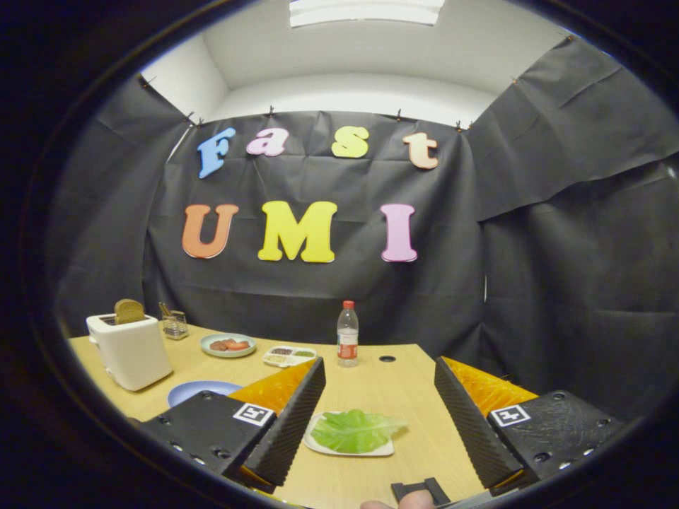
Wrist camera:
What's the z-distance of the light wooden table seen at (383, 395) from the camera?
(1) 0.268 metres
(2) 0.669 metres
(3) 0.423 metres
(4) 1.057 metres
3
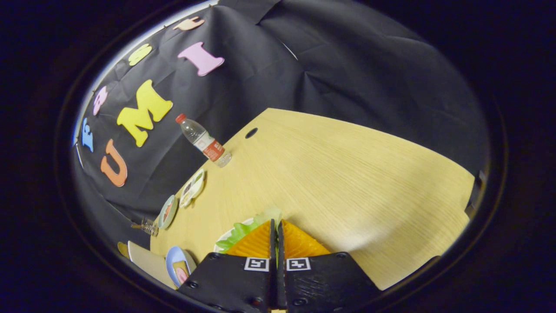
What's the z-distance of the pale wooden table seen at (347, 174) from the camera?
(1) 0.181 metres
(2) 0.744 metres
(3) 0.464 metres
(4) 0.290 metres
1
